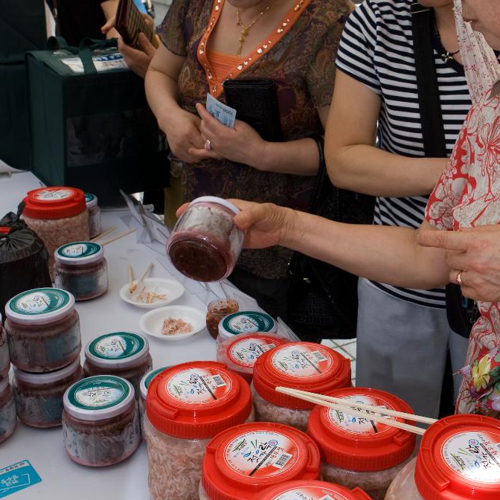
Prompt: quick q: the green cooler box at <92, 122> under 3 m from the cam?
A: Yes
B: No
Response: A

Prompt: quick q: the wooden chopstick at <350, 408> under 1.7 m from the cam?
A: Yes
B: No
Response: A

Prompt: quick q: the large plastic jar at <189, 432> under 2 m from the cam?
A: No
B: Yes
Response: B

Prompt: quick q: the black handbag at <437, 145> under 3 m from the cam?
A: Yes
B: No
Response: A

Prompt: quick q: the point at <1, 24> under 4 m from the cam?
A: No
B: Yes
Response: B

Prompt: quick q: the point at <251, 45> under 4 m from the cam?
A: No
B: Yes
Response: B

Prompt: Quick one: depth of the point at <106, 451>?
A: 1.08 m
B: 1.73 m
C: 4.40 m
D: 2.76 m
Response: A

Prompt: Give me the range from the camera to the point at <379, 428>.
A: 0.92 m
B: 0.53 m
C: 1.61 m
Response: A

